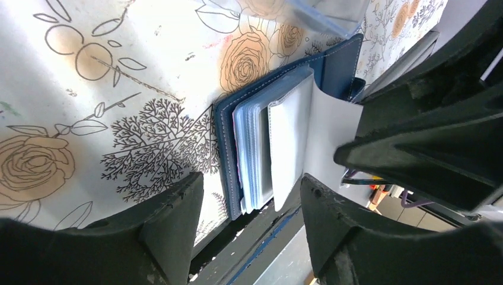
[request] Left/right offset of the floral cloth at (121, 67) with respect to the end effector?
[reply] left by 5 cm
